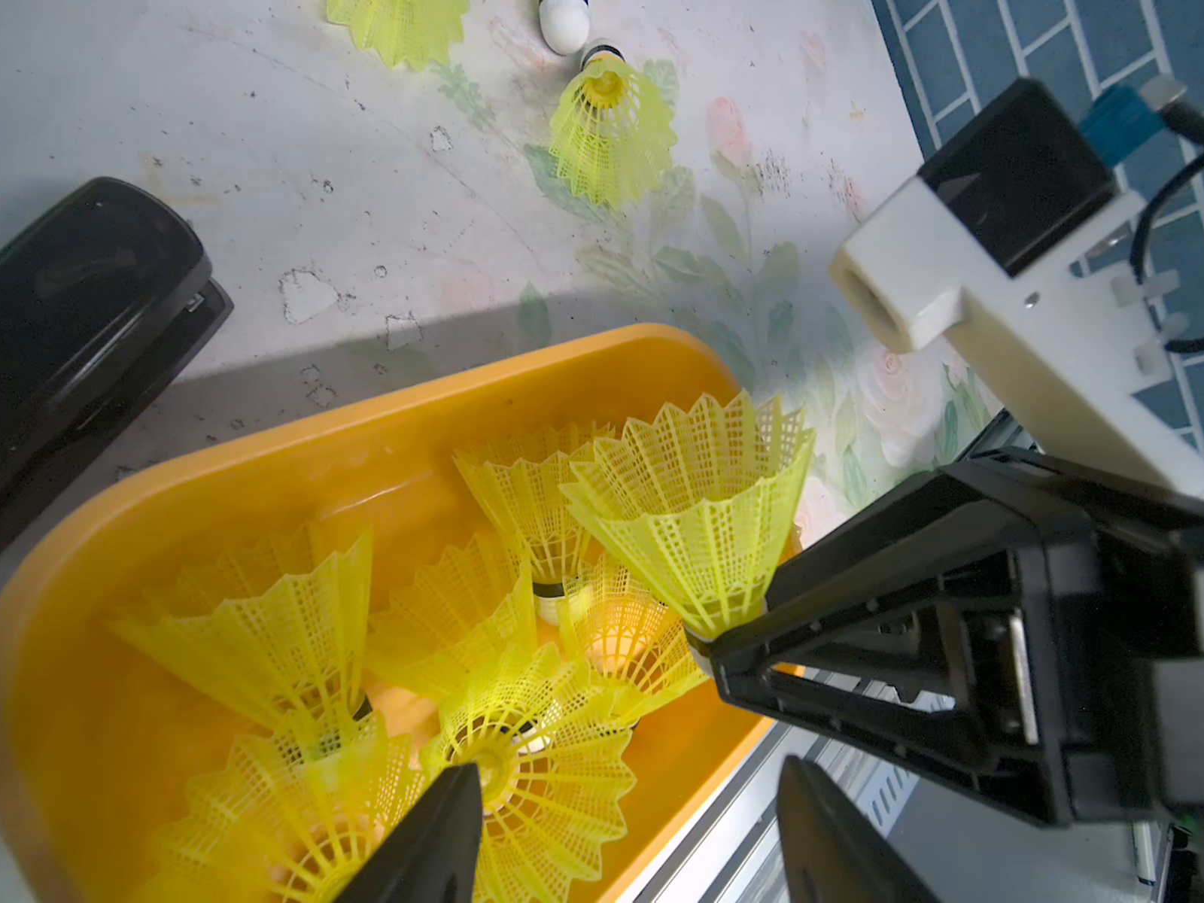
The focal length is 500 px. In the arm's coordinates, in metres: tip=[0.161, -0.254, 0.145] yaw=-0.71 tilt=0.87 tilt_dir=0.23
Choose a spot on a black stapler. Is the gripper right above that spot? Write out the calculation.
Black stapler: at (64, 352)
Where the gripper would land: (474, 691)
Offset right in the image ≈ -0.109 m
Offset up in the image ≈ 0.088 m
Image right, in the arm's axes = (cos(yaw), sin(yaw)) = (cos(-0.71), sin(-0.71)) = (0.758, -0.652)
Image up, in the arm's axes = (-sin(yaw), cos(yaw)) = (0.652, 0.758)
Move = offset right * image right + offset up * image up = -0.109 * (0.758, -0.652) + 0.088 * (0.652, 0.758) = (-0.025, 0.138) m
Goal = tip + move = (0.161, -0.254) + (-0.025, 0.138) = (0.136, -0.116) m
Distance to move = sqrt((-0.025)^2 + 0.138^2) = 0.140 m
Lined up (within 0.02 m)? 0.140 >= 0.02, so no
